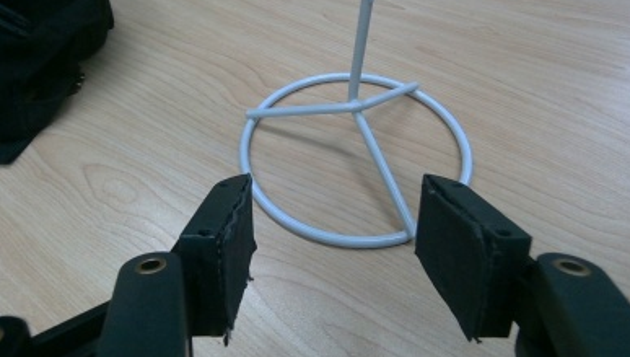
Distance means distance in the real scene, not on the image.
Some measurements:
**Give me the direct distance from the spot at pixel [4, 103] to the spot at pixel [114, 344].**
They're about 226 mm apart.

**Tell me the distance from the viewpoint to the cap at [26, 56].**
Its depth is about 204 mm.

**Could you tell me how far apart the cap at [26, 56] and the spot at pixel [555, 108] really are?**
Roughly 336 mm.

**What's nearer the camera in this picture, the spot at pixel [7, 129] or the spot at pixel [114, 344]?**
The spot at pixel [114, 344], by the look of it.

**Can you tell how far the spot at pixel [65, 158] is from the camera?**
Looks like 208 mm.

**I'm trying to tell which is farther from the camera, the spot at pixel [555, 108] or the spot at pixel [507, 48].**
The spot at pixel [507, 48] is the farther one.

